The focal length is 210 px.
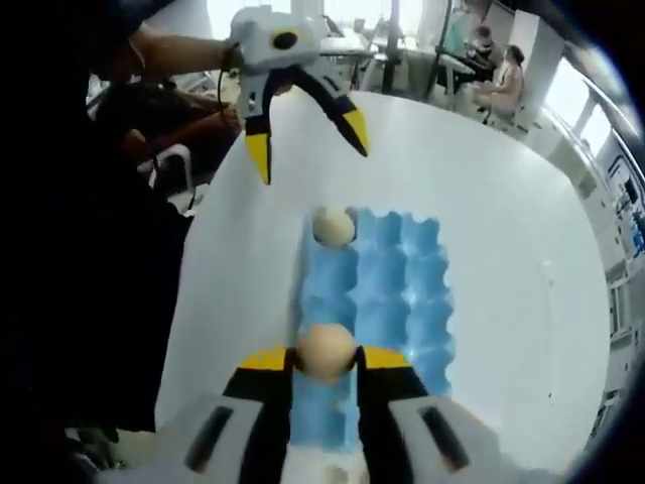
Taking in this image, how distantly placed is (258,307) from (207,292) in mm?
67

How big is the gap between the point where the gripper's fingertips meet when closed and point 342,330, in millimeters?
14

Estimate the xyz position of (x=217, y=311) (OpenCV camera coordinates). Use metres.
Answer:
(-0.119, 0.069, 0.205)

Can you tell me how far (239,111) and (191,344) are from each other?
0.822 ft

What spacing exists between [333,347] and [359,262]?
0.10 m

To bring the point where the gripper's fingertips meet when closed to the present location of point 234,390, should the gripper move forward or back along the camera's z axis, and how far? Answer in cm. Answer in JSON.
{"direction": "back", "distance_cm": 6.9}

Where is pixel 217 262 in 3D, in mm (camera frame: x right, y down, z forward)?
(-129, 17, 231)

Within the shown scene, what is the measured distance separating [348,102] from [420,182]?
17.5 cm

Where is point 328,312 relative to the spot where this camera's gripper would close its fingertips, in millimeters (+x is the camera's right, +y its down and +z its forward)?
(-9, 2, 57)

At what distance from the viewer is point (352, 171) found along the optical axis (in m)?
0.29

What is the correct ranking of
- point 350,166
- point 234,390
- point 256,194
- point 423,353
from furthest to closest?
point 350,166, point 256,194, point 423,353, point 234,390

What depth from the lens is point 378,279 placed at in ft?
0.65

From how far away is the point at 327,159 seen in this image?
1.001 feet

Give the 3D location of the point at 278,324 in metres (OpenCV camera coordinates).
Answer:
(-0.047, 0.077, 0.201)

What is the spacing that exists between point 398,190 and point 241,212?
0.22 m

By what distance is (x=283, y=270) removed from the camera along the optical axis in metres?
0.23

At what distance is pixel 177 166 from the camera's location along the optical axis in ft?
1.94

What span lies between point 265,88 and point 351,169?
17.2cm

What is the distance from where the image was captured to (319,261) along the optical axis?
0.20 m

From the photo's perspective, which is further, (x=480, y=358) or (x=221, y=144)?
(x=221, y=144)

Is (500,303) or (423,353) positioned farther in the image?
(500,303)

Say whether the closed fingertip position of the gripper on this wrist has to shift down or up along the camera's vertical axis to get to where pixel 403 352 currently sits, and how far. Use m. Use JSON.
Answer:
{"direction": "down", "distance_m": 0.032}

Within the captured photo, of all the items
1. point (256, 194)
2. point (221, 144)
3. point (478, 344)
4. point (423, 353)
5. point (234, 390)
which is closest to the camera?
point (234, 390)

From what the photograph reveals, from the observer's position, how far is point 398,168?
0.30 m

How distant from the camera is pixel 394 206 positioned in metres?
0.27

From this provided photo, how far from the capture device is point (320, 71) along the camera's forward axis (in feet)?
0.53

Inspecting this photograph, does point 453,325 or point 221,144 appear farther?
point 221,144
